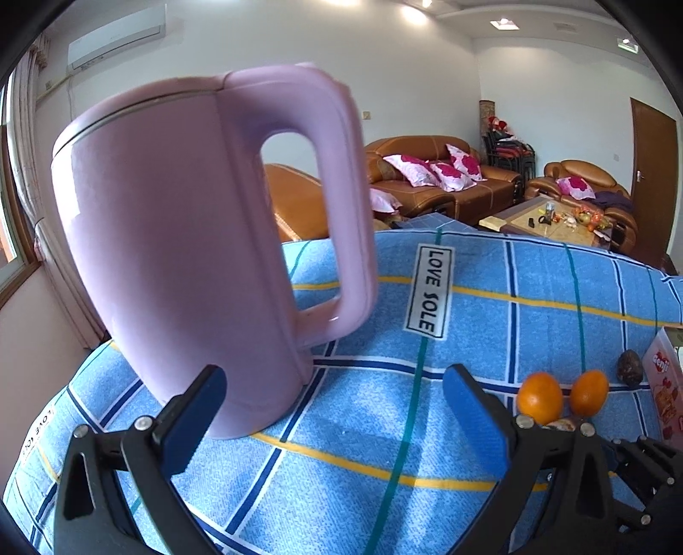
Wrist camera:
distance from the spot at <369, 333> to the spot at <501, 219> (centimeters)	146.9
which nearer the spot at <299, 494> or the spot at <457, 118>	spot at <299, 494>
the spot at <369, 333> distance from lens (centimeters)	20.7
more distant: the spot at <281, 460> or the spot at <501, 219>	spot at <501, 219>
the spot at <464, 138> distance to camera (centimeters)	288.4
range the spot at <132, 274> to the spot at <457, 118> (centimeters)	395.2
the spot at <132, 274> z-depth (centimeters)	8.8
